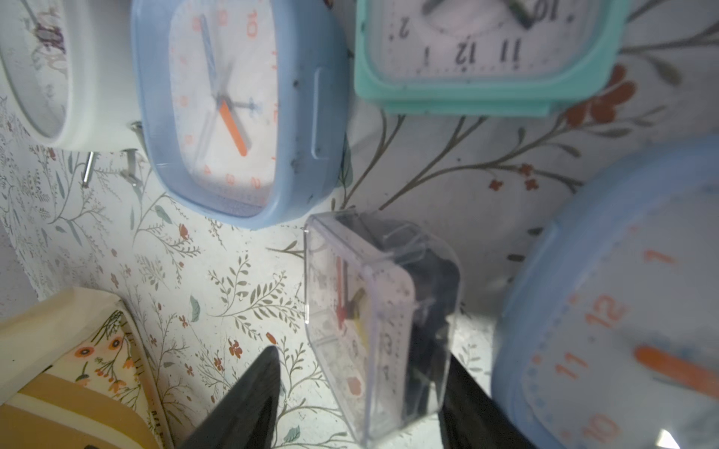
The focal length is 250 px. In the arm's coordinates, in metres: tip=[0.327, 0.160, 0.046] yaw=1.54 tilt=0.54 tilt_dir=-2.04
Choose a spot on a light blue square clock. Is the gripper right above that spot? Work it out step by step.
Light blue square clock: at (233, 112)
Going straight down, the gripper lands at: (391, 315)
Offset right in the image ~ -0.060 m
Offset up in the image ~ 0.087 m
Image right, in the arm's axes = (cos(yaw), sin(yaw)) = (cos(1.54), sin(1.54)) = (0.031, 1.000)
Image up, in the arm's axes = (-sin(yaw), cos(yaw)) = (-1.000, 0.031)
Move = offset right * image right + offset up * image up = -0.060 * (0.031, 1.000) + 0.087 * (-1.000, 0.031) = (-0.089, -0.057) m
Goal = tip + move = (0.327, 0.160) + (-0.089, -0.057) = (0.238, 0.103) m
Distance to move = sqrt((-0.089)**2 + (-0.057)**2) = 0.106 m
Lined up (within 0.02 m)? 0.106 >= 0.02, so no
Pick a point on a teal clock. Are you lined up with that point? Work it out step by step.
Teal clock: at (487, 51)
Going straight down, the gripper lands at: (391, 315)
Offset right in the image ~ 0.032 m
Offset up in the image ~ 0.096 m
Image right, in the arm's axes = (cos(yaw), sin(yaw)) = (cos(1.54), sin(1.54)) = (0.031, 1.000)
Image up, in the arm's axes = (-sin(yaw), cos(yaw)) = (-1.000, 0.031)
Move = offset right * image right + offset up * image up = 0.032 * (0.031, 1.000) + 0.096 * (-1.000, 0.031) = (-0.095, 0.035) m
Goal = tip + move = (0.327, 0.160) + (-0.095, 0.035) = (0.232, 0.195) m
Distance to move = sqrt((-0.095)**2 + 0.035**2) = 0.101 m
Lined up (within 0.02 m)? 0.101 >= 0.02, so no
